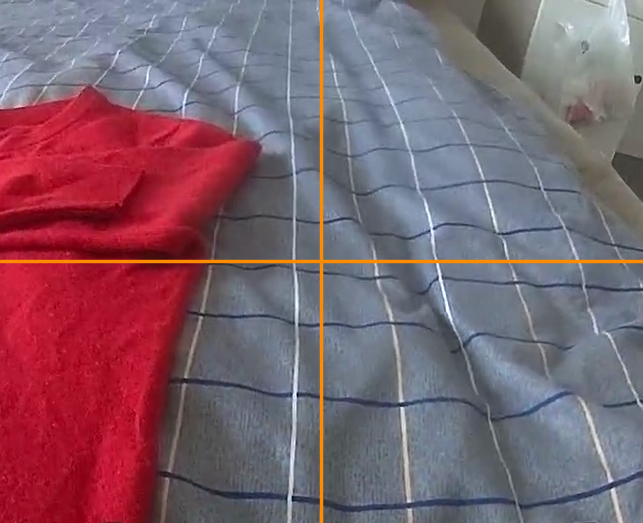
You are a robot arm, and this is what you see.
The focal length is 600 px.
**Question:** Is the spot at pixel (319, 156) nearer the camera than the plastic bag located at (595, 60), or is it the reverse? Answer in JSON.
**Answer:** {"estimate": "spot at pixel (319, 156)"}

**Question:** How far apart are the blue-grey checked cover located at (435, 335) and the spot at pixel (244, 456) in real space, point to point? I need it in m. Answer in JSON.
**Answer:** {"estimate_m": 0.123}

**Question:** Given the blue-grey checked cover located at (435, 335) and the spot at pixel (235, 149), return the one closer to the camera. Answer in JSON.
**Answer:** {"estimate": "blue-grey checked cover located at (435, 335)"}

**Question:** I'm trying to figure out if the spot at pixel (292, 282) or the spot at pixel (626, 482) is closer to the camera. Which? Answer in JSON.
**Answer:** {"estimate": "spot at pixel (626, 482)"}

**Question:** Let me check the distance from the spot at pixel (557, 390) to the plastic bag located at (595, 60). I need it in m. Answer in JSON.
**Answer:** {"estimate_m": 1.539}

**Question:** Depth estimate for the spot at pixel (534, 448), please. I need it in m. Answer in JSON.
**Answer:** {"estimate_m": 0.252}

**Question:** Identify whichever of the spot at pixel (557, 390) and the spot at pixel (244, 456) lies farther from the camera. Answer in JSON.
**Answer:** {"estimate": "spot at pixel (557, 390)"}

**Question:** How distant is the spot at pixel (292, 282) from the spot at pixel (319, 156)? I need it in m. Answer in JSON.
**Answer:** {"estimate_m": 0.146}

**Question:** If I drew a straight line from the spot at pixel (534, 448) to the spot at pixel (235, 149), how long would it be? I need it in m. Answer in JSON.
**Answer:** {"estimate_m": 0.283}

